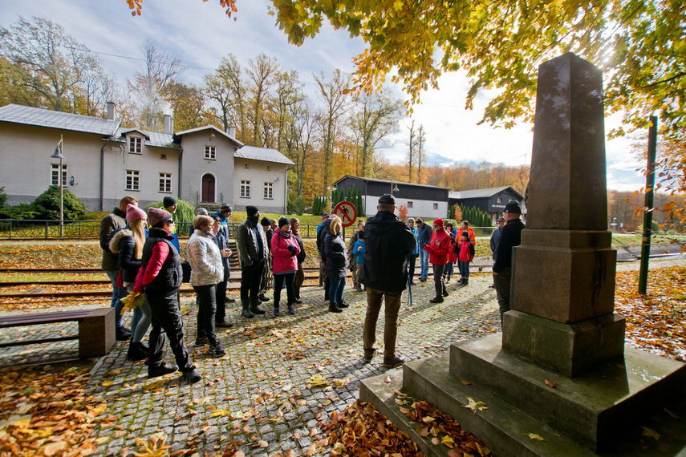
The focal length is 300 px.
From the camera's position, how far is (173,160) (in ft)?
87.0

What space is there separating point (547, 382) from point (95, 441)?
3744 mm

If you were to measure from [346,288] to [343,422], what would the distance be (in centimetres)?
609

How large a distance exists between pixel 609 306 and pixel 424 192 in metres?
39.7

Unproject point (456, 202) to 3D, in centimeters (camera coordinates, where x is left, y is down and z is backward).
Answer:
(-1852, -427, -4844)

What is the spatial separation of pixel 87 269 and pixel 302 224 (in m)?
15.6

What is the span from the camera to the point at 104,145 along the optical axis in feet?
78.5

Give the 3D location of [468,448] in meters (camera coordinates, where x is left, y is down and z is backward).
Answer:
(-0.91, 1.61, -2.16)

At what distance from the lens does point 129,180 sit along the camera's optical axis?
24.9m

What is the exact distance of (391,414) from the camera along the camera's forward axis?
2693mm

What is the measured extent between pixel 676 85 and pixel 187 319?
32.4ft

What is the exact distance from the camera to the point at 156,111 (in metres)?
33.2

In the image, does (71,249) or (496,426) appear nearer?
(496,426)

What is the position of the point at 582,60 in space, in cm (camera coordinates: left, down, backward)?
(-214, -150, -264)

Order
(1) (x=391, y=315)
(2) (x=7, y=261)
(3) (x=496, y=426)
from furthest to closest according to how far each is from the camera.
(2) (x=7, y=261), (1) (x=391, y=315), (3) (x=496, y=426)

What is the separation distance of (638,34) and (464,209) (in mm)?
40706

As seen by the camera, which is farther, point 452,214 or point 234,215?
point 452,214

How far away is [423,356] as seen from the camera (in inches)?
167

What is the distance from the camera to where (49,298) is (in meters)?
7.45

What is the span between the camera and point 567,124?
8.42 ft

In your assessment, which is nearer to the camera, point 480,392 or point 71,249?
point 480,392

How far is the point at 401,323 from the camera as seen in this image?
567 centimetres

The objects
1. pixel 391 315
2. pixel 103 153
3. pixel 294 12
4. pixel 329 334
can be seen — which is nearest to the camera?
pixel 294 12
